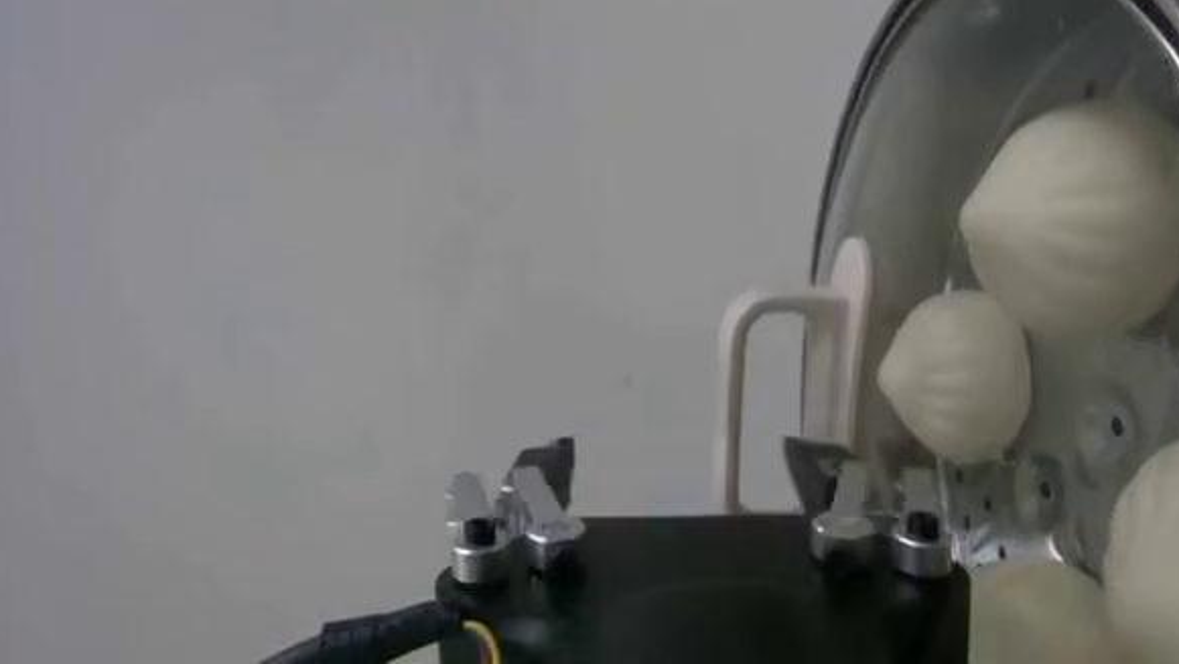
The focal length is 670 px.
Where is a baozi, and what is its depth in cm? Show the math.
Location: (1078, 216)
Edge pixels: (1079, 104), (1079, 334)
Span in pixels = 334 − 104 = 230 px
True span ≈ 7.2 cm
Depth = focal length × true span ÷ span in pixels = 670 × 7.2 ÷ 230 = 21.0 cm
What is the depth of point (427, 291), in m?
0.54
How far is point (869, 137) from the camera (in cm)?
29.3
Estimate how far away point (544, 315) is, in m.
0.54
